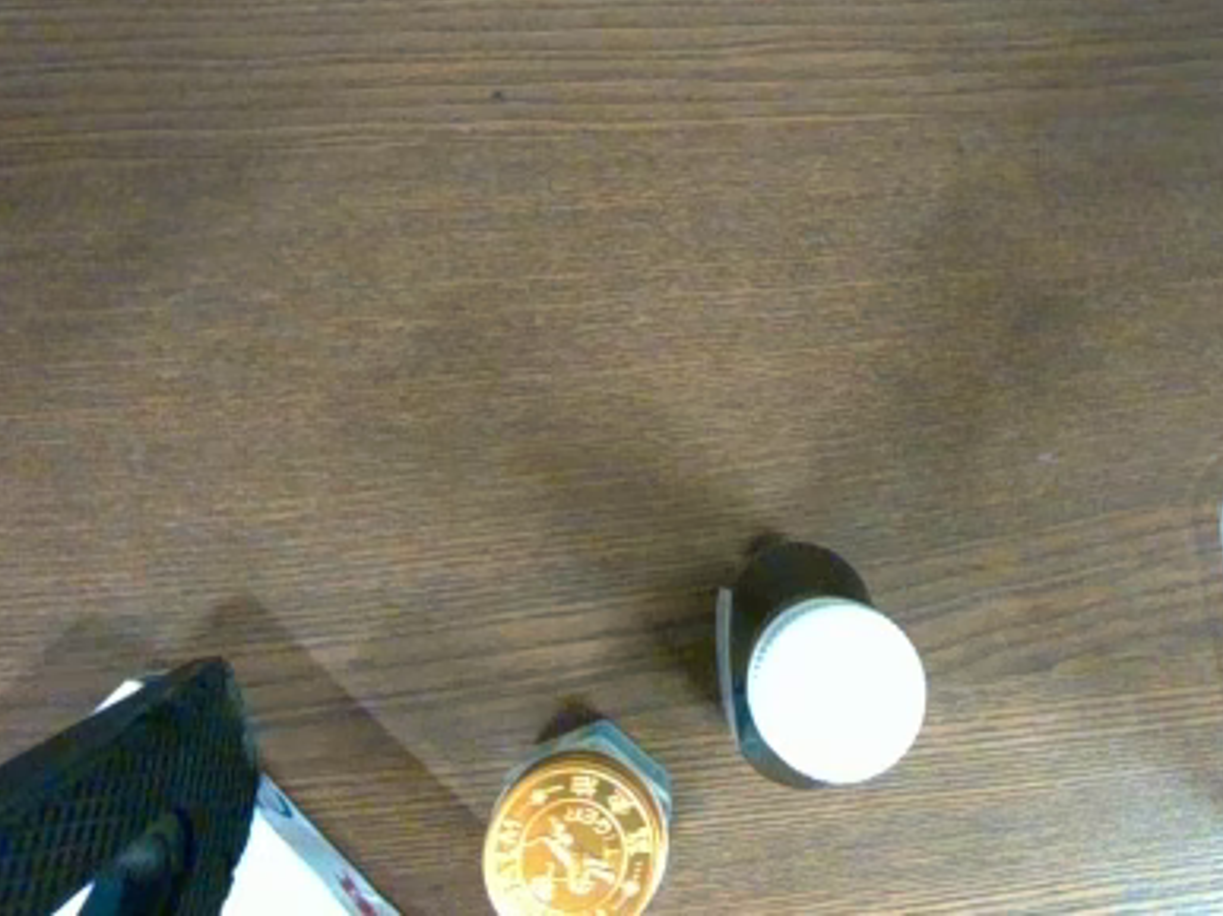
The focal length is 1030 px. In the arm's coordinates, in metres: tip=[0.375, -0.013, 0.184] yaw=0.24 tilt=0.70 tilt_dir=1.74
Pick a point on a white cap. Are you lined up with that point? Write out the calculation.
White cap: at (834, 667)
Where the gripper would land if lowered straight down: (708, 641)
Offset right in the image: about 0.020 m
Offset up in the image: about -0.001 m
Image right, in the arm's axes = (cos(yaw), sin(yaw)) = (cos(0.24), sin(0.24)) = (0.971, 0.238)
Image up, in the arm's axes = (-sin(yaw), cos(yaw)) = (-0.238, 0.971)
Move = offset right * image right + offset up * image up = 0.020 * (0.971, 0.238) + (-0.001) * (-0.238, 0.971) = (0.020, 0.004) m
New position = tip + move = (0.375, -0.013) + (0.020, 0.004) = (0.395, -0.009) m
Distance to move = sqrt(0.020^2 + 0.004^2) = 0.02040 m
Lined up (within 0.02 m)? 0.02040 >= 0.02, so no
